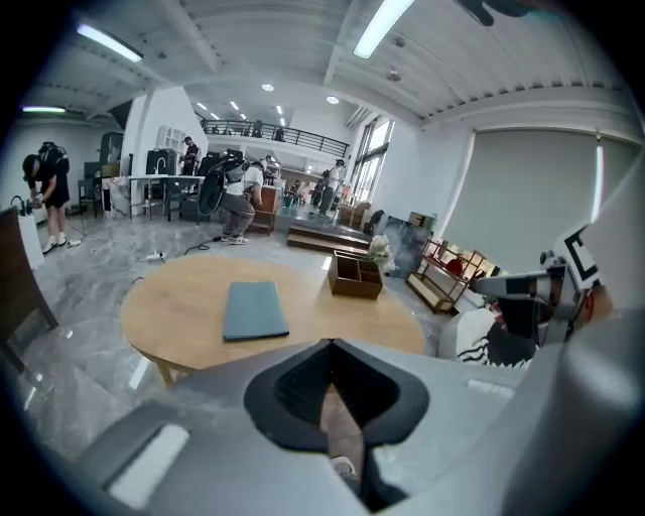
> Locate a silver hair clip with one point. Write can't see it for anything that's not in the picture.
can't see it
